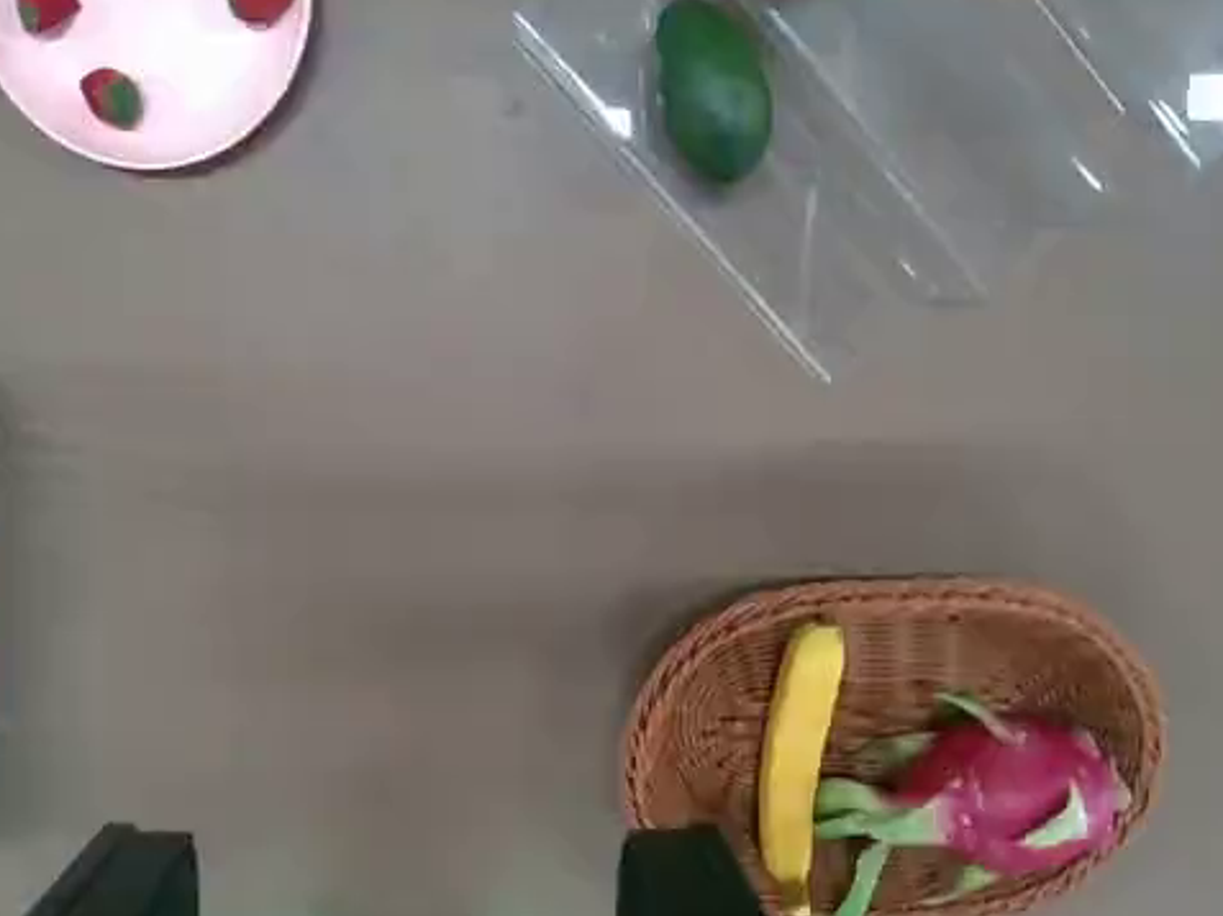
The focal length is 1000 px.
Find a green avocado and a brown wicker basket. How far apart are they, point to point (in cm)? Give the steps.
Green avocado: at (714, 83), depth: about 50.9 cm
Brown wicker basket: at (1016, 647), depth: about 65.3 cm
Gap across the image: about 38.7 cm
Depth gap = 65.3 - 50.9 = 14.4 cm
Distance = sqrt(gap across the image^2 + depth gap^2) = sqrt(38.7^2 + 14.4^2) = 41.3 cm
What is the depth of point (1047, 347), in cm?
62.3
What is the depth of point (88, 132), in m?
0.59
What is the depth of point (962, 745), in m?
0.62
